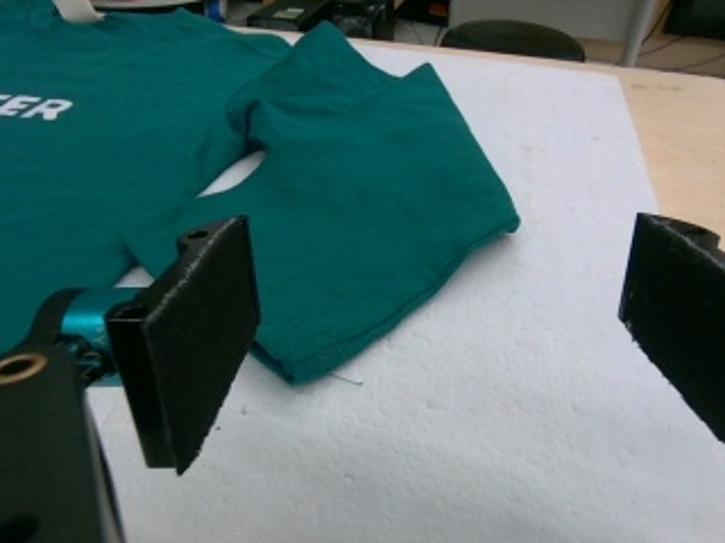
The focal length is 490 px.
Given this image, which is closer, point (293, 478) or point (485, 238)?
point (293, 478)

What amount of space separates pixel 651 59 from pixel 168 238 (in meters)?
1.99

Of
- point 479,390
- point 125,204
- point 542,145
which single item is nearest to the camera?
point 479,390

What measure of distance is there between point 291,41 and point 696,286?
37.8 centimetres

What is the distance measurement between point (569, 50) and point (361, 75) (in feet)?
2.95

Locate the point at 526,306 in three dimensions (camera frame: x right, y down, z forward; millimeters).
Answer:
(59, 13, 173)

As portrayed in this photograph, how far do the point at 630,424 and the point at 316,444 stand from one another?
3.55 inches

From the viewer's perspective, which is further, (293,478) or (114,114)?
(114,114)

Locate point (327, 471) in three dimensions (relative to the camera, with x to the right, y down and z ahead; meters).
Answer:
(-0.009, 0.053, 0.130)

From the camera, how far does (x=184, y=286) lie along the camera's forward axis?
78 mm

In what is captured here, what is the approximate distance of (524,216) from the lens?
21.4 cm

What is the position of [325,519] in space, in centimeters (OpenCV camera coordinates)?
(-0.9, 6.1, 12.1)

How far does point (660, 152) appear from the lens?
279mm

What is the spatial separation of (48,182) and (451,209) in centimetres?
18.2

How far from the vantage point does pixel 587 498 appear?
121 mm

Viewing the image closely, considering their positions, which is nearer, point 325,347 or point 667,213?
point 325,347

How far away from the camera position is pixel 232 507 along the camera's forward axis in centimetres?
12.3

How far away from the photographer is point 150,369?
69 mm

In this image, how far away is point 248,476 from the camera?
0.13 metres

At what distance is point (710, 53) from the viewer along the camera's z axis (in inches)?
64.23

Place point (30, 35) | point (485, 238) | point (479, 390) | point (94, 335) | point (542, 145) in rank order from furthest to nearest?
point (30, 35), point (542, 145), point (485, 238), point (479, 390), point (94, 335)

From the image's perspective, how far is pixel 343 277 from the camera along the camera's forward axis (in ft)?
0.60
